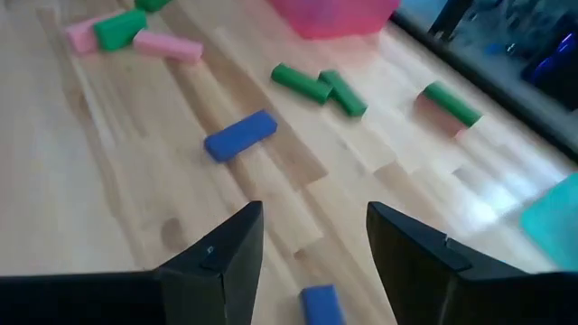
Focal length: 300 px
fingers to the pink block at pixel (153,44) how far
(in centimetres) Answer: Around 33 cm.
How deep is the blue block at pixel (228,143) relative to the fingertips, in the gripper's pointing direction in centimetres? Answer: Around 17 cm.
From the tips of the fingers, how far forward along the approach axis is the green block at pixel (117,30) in centimetres? Answer: Around 27 cm.
how far sideways is the blue block at pixel (228,143) from the tool tip
(in centimetres) Answer: Left: 7 cm.
